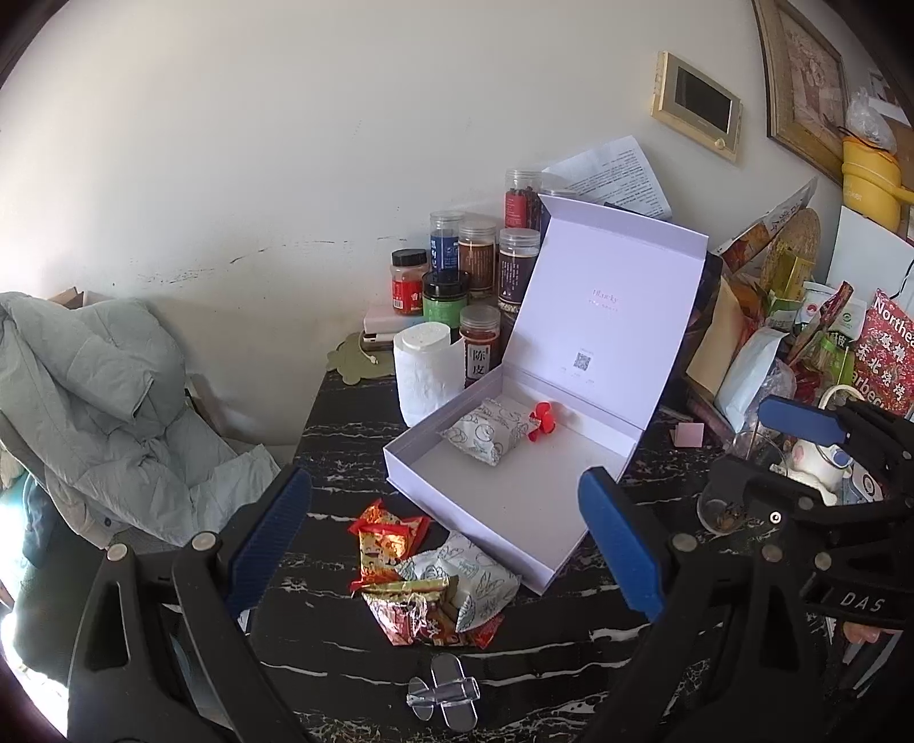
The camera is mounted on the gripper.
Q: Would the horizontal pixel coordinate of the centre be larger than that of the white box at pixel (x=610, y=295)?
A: no
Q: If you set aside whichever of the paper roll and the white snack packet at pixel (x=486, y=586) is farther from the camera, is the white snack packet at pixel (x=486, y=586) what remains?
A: yes
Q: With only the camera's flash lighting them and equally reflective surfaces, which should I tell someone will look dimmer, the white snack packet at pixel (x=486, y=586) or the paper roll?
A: the paper roll
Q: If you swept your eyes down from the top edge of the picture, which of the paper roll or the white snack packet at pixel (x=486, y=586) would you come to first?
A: the paper roll
